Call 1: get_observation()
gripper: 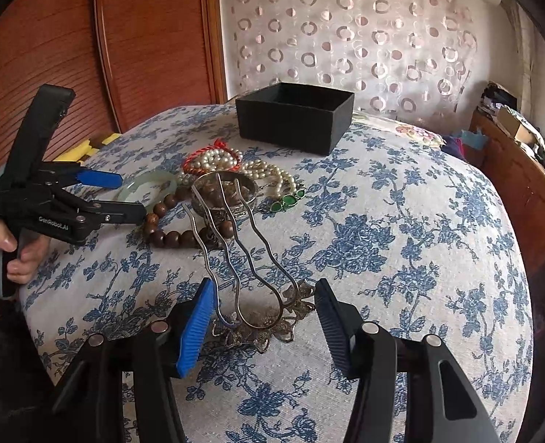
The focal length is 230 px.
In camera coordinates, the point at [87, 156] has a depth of 50.3 centimetres.
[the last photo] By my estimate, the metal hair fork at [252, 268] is 14.9 centimetres from the camera.
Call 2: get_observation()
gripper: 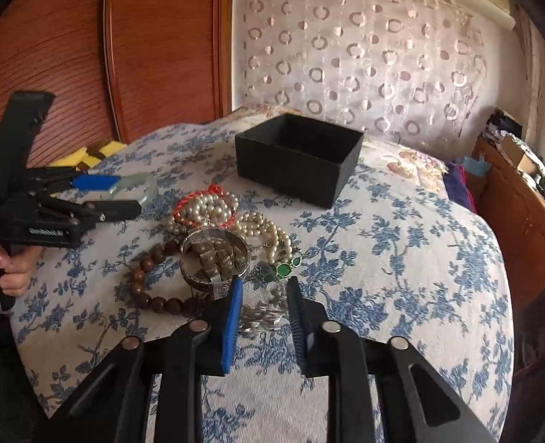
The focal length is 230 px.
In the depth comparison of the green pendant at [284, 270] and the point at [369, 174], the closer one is the green pendant at [284, 270].
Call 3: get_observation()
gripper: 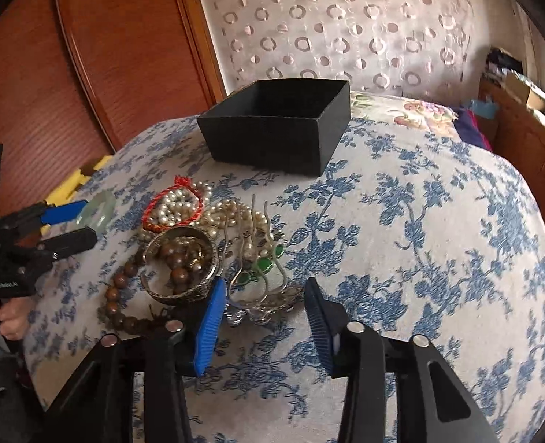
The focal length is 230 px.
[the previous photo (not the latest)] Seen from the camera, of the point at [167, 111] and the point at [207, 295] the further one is the point at [167, 111].
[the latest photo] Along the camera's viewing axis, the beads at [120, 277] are 14.7 centimetres out.
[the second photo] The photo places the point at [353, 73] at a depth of 157.4 centimetres.
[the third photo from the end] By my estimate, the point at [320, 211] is 18.9 centimetres from the camera.
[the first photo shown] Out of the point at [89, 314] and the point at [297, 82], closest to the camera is the point at [89, 314].
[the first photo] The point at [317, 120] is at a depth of 22.6 centimetres.
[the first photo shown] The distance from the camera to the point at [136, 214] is 16.7 centimetres.
